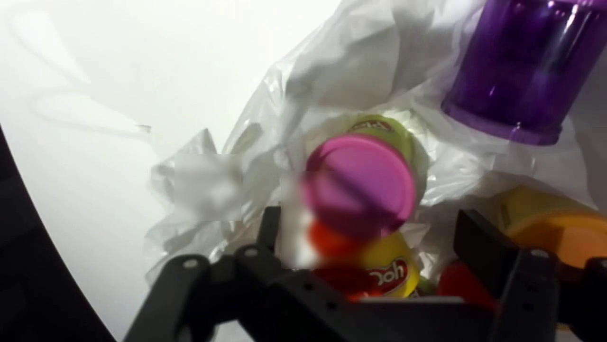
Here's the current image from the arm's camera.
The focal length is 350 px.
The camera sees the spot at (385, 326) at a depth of 7.6 cm.
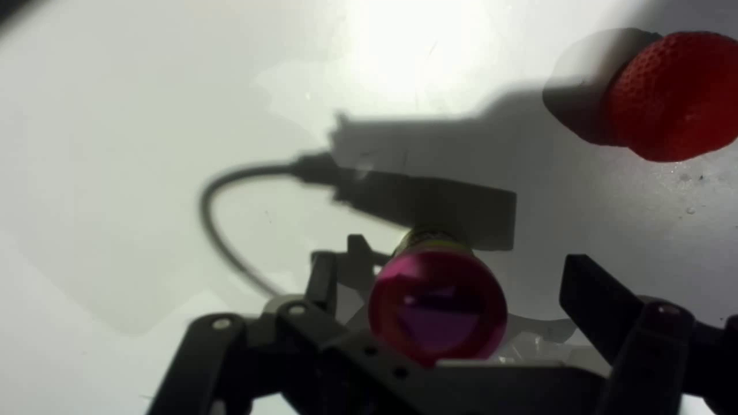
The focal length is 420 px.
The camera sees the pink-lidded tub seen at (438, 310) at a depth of 15.5 cm.
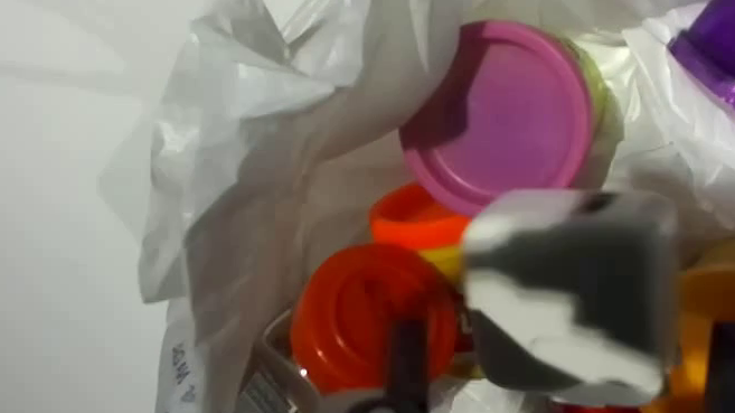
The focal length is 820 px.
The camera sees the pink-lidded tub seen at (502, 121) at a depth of 20.6 cm.
